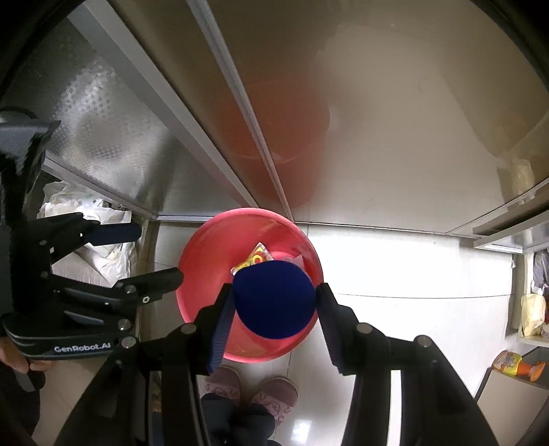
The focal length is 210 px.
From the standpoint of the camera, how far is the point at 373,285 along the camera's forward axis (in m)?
0.440

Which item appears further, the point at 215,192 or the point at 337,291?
the point at 337,291

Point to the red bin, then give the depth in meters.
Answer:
(206, 246), 0.335 meters

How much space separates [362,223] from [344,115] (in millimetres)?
310

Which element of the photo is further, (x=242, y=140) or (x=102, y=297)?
(x=242, y=140)

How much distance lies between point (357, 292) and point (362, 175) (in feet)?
1.013

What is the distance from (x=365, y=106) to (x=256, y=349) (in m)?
0.328

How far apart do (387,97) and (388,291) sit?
0.440 meters

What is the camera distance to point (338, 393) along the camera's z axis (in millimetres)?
391

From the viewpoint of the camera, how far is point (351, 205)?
32.6cm

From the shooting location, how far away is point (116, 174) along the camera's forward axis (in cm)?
26.7

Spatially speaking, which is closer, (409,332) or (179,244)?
(409,332)

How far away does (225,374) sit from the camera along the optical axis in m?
0.436

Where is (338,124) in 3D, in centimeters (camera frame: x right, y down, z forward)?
(5.1, -9.0, 15.1)

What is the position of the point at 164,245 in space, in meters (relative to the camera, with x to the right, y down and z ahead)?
(-0.324, 0.034, 0.545)

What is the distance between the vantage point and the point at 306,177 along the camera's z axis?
0.839ft

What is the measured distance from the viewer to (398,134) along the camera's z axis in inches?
5.63

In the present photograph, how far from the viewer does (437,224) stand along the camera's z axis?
0.336 m
